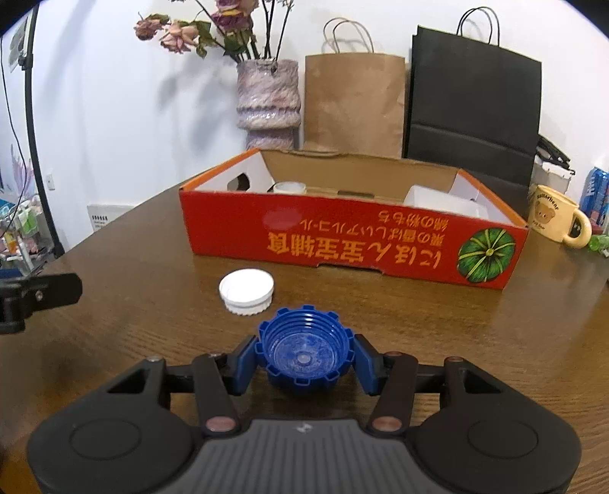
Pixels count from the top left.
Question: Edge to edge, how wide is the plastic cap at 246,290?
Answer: 39 millimetres

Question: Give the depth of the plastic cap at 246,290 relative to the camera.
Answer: 202 millimetres

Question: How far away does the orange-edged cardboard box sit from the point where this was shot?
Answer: 219 millimetres

